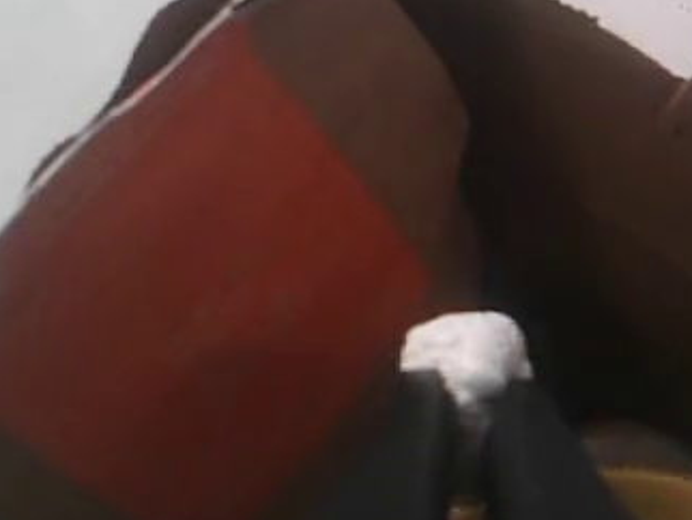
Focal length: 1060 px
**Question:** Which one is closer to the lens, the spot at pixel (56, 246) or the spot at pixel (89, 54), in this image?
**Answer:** spot at pixel (56, 246)

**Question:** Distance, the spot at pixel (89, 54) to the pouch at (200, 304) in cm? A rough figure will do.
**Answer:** 35

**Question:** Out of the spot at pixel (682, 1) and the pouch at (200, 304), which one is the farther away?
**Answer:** spot at pixel (682, 1)

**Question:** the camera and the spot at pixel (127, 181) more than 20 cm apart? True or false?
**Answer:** false

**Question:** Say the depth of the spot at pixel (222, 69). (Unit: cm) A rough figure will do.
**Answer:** 16

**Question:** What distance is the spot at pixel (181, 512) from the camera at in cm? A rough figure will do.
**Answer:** 17

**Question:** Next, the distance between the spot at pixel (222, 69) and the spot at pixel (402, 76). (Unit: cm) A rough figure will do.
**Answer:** 4

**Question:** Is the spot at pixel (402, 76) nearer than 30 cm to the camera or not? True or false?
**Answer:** true

